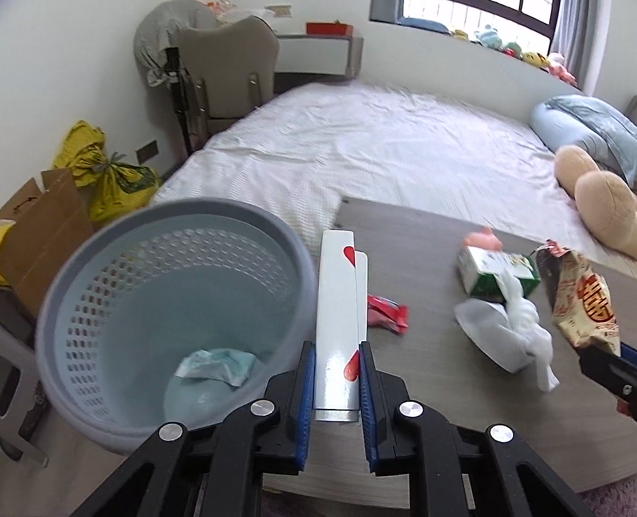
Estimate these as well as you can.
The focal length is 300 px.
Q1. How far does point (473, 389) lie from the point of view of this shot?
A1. About 18.4 cm.

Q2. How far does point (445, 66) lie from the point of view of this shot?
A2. About 132.4 cm.

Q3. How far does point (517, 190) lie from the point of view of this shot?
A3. About 62.7 cm.

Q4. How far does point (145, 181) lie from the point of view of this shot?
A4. About 109.3 cm.

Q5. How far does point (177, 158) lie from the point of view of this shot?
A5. About 163.6 cm.

